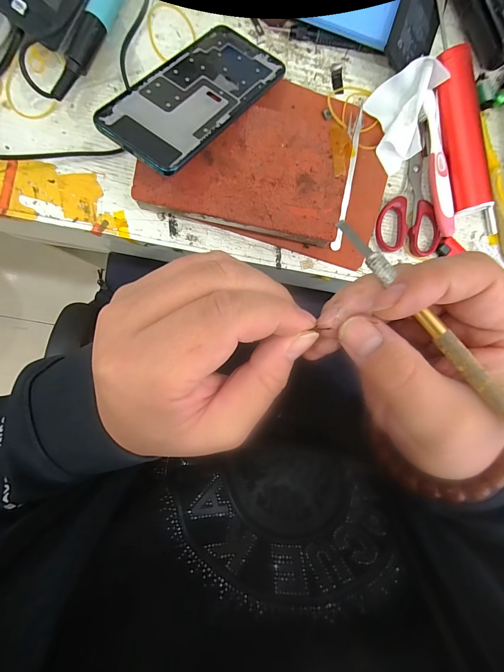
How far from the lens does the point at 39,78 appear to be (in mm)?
261

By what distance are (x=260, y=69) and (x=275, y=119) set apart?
0.05 m

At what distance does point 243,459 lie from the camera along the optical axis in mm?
217

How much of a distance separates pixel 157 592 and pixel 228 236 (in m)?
0.26

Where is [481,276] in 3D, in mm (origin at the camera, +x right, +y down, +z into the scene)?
(90, -23, 120)

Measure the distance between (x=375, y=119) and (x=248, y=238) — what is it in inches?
6.55

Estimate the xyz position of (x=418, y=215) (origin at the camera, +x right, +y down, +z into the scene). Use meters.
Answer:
(0.165, -0.120, 0.303)

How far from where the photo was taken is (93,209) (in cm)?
27.6

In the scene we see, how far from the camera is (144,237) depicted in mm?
283

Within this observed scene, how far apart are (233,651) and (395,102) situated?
1.404 ft

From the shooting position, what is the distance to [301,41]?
11.20 inches

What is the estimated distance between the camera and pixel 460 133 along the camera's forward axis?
0.29 m

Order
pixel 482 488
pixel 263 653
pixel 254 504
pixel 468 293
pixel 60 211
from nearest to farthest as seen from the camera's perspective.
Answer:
1. pixel 468 293
2. pixel 263 653
3. pixel 482 488
4. pixel 254 504
5. pixel 60 211

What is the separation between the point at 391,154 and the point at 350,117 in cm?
5.3

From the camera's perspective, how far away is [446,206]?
0.30m

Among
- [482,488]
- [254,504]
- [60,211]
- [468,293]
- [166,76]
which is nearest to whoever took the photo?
[468,293]

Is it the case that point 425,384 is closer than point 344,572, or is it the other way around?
point 425,384

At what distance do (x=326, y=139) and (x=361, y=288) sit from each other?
0.625ft

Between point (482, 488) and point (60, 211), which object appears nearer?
point (482, 488)

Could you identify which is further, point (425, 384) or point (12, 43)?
point (12, 43)

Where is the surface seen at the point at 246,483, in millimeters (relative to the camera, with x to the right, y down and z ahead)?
(-4, 100, 206)

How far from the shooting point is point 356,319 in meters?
0.14

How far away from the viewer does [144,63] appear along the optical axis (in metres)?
0.27
